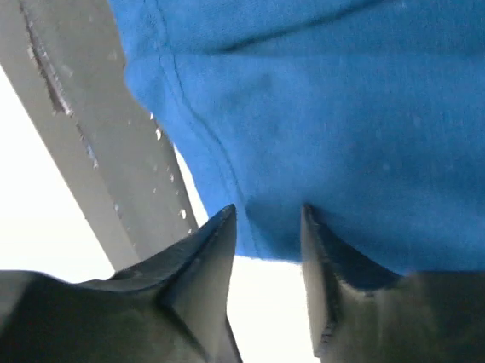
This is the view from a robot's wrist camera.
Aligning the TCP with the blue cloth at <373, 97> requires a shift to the right.
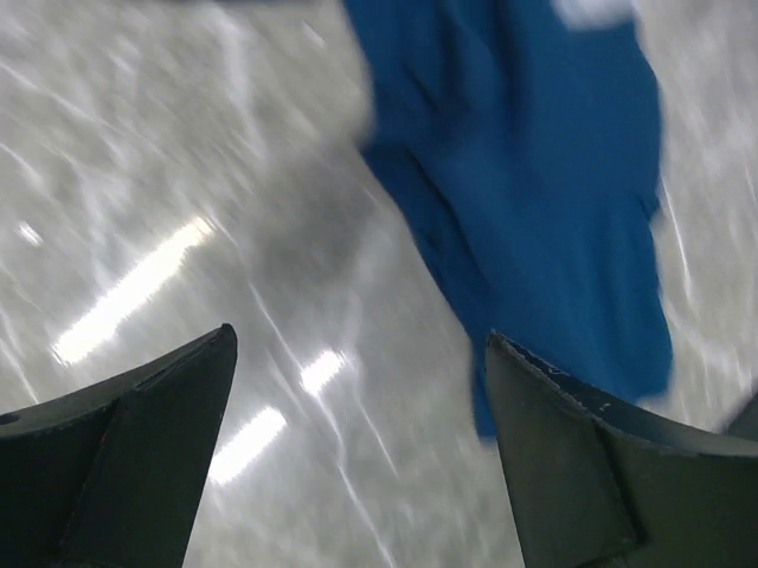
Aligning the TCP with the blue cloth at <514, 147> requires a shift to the right.
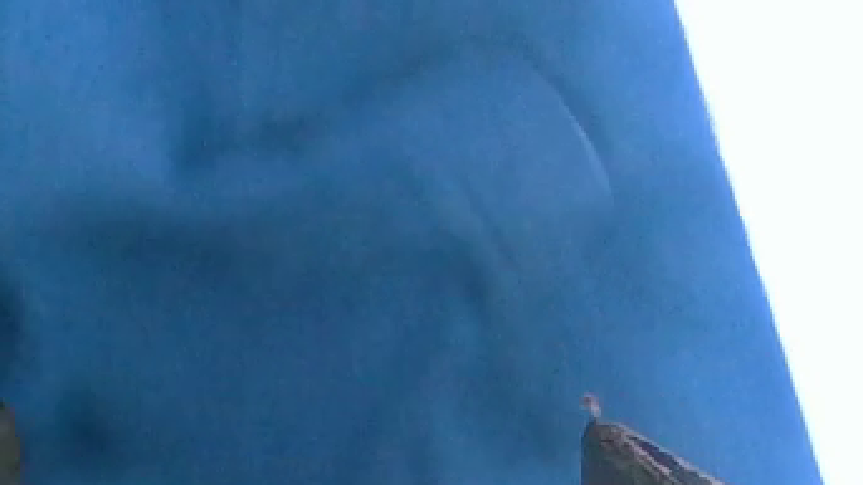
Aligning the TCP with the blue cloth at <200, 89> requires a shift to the left.
